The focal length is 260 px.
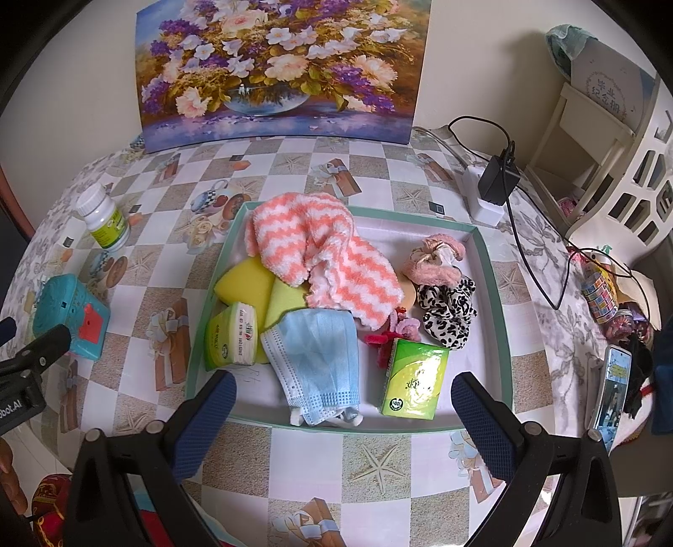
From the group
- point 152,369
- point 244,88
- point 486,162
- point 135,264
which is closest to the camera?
point 152,369

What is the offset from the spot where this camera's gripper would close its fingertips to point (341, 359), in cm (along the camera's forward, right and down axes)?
(6.4, -0.1, 1.2)

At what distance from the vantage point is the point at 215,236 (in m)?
0.294

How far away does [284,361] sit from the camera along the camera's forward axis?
0.602 ft

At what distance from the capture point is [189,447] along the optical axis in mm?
63

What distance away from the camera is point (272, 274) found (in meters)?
0.226

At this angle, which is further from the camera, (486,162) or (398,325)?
(486,162)

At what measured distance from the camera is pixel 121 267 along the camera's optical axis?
26.4cm

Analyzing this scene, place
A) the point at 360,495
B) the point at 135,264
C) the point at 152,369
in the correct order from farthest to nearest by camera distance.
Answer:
the point at 135,264 > the point at 152,369 > the point at 360,495

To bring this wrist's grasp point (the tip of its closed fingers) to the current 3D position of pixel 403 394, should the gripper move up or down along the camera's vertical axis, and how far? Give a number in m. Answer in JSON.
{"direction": "down", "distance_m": 0.041}

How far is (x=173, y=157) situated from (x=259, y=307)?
17.35 inches

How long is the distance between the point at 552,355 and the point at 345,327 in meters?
0.276

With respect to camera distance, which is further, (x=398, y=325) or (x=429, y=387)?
(x=398, y=325)

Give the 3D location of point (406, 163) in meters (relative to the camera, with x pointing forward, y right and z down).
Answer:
(0.390, 0.111, -0.228)

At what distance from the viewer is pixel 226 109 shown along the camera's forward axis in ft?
1.212

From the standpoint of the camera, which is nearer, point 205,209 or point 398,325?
point 398,325

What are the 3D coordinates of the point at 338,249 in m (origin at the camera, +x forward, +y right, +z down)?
(0.199, -0.002, -0.037)

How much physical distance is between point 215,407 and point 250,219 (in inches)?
7.63

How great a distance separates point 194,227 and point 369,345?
0.271 m

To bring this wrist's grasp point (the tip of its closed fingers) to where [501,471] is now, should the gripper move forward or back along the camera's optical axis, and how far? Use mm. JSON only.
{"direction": "back", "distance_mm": 71}

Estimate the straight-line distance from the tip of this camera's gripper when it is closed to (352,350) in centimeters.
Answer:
7.3

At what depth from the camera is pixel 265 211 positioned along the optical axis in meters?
0.219

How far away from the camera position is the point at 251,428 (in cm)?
19.5

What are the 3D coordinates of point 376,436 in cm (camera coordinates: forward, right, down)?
(20.1, 3.1, 12.2)

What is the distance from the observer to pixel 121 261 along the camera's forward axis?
0.881 feet

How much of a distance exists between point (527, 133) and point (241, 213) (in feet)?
2.195

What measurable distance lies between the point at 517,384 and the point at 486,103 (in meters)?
0.568
